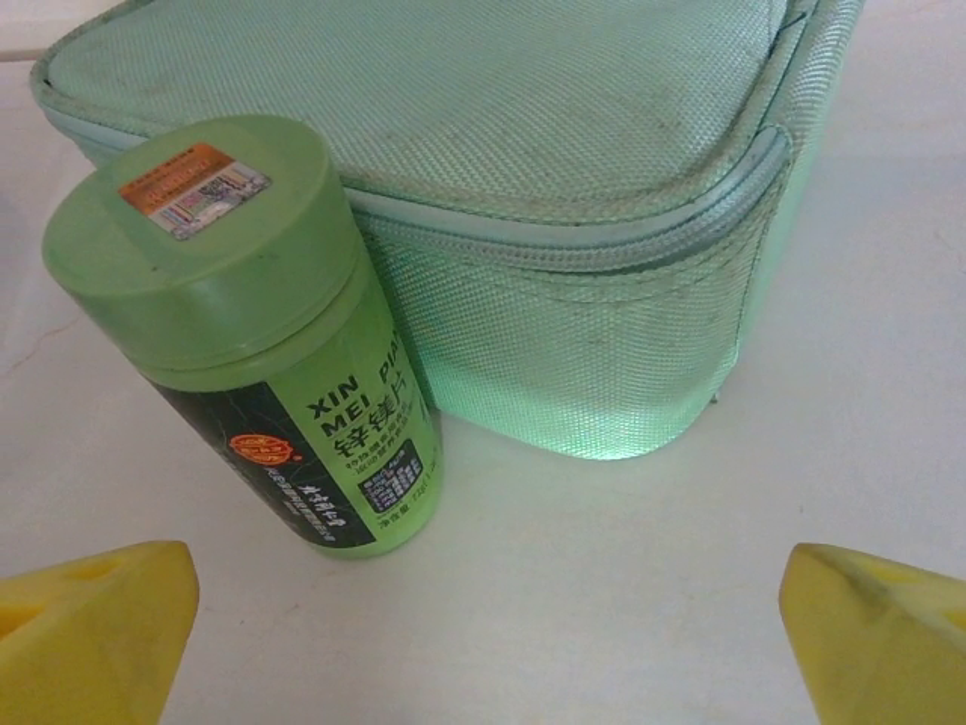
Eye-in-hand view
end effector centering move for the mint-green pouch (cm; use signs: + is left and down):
(-1.6, -5.3)
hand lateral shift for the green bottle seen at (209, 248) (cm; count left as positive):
4.3
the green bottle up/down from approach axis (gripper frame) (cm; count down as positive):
-4.7
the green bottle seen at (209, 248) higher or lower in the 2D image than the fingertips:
higher
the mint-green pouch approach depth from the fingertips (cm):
5.1
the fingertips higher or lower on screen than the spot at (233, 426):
lower
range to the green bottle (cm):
9.0
